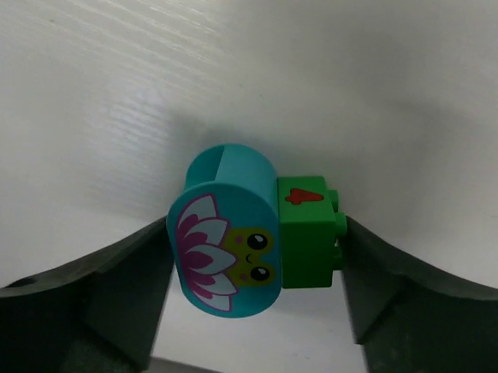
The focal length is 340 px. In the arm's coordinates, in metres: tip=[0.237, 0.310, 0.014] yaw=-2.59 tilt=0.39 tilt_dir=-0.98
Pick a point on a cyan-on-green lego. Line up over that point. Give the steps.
Cyan-on-green lego: at (311, 223)
Going straight down, the gripper lands at: (256, 223)
Gap right in the image ~ 0.021 m
Gap up in the image ~ 0.024 m
Image right, in the arm's axes = (cos(yaw), sin(yaw)) = (cos(-2.59), sin(-2.59)) = (-0.852, -0.524)
Image up, in the arm's axes = (-sin(yaw), cos(yaw)) = (0.524, -0.852)
Move = gap right * image right + gap up * image up = 0.021 * (-0.852, -0.524) + 0.024 * (0.524, -0.852) = (-0.005, -0.031) m
Goal = tip + move = (0.237, 0.310) + (-0.005, -0.031) = (0.232, 0.279) m
Length of the move = sqrt((-0.005)**2 + (-0.031)**2) = 0.031 m
Lined up already (within 0.02 m)? 0.031 >= 0.02, so no
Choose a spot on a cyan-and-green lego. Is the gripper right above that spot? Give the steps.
Cyan-and-green lego: at (255, 233)
Going straight down, the gripper lands at: (256, 223)
Gap right in the image ~ 0.002 m
Gap up in the image ~ 0.021 m (measured parallel to the ground, though from here the point appears below the landing spot)
Image right, in the arm's axes = (cos(yaw), sin(yaw)) = (cos(-2.59), sin(-2.59)) = (-0.852, -0.524)
Image up, in the arm's axes = (-sin(yaw), cos(yaw)) = (0.524, -0.852)
Move = gap right * image right + gap up * image up = 0.002 * (-0.852, -0.524) + 0.021 * (0.524, -0.852) = (0.009, -0.019) m
Goal = tip + move = (0.237, 0.310) + (0.009, -0.019) = (0.246, 0.291) m
Length of the move = sqrt(0.009**2 + (-0.019)**2) = 0.021 m
Lined up (within 0.02 m)? 0.021 >= 0.02, so no
